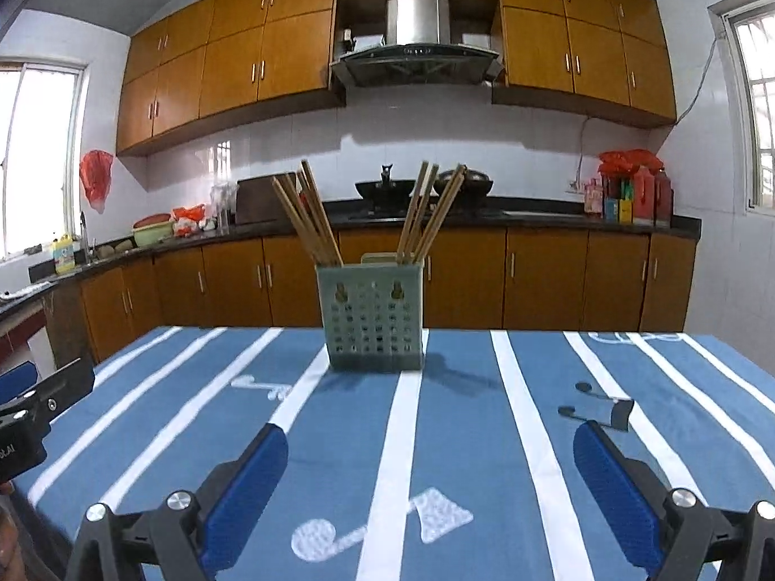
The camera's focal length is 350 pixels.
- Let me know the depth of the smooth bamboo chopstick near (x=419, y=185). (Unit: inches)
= 13.0
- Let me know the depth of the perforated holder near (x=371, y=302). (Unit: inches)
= 16.4
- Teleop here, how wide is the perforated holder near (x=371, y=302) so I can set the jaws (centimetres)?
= 12.5
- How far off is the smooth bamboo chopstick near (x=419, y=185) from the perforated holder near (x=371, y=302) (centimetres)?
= 15.4
